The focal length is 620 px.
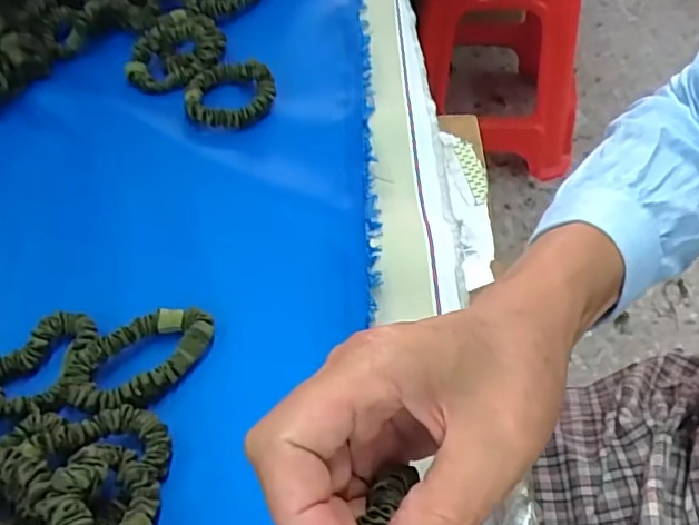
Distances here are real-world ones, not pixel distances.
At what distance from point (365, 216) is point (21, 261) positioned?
0.28 metres

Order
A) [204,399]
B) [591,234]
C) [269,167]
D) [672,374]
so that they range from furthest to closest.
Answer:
[672,374] → [269,167] → [204,399] → [591,234]

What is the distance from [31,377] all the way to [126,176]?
6.47 inches

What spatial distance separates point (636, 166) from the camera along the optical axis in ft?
1.04

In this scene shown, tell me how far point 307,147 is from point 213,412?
0.632 ft

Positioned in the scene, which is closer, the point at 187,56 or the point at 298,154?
the point at 298,154

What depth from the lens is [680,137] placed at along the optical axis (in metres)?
0.33

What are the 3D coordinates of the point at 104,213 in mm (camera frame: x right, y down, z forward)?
(-182, -37, 462)

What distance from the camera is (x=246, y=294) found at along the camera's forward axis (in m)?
0.44

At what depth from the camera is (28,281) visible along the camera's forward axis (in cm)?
48.3

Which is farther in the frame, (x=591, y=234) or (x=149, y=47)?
(x=149, y=47)

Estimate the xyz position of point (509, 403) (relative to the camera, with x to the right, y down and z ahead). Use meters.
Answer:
(0.051, 0.045, 0.200)

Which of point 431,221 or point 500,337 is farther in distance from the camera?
point 431,221

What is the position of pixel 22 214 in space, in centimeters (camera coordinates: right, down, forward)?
(-25.0, -3.7, 47.6)

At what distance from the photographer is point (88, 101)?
0.47 m

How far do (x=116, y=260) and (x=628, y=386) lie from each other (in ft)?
1.27

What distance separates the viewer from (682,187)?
31.9 cm

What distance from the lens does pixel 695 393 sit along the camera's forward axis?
41.6 centimetres

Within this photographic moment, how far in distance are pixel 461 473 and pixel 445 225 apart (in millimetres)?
214

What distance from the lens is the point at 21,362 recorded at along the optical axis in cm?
34.8

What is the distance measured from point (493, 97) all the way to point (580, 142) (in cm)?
23.8

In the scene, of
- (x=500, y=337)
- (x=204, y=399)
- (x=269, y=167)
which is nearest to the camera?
(x=500, y=337)

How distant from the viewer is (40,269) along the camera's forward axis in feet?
1.58
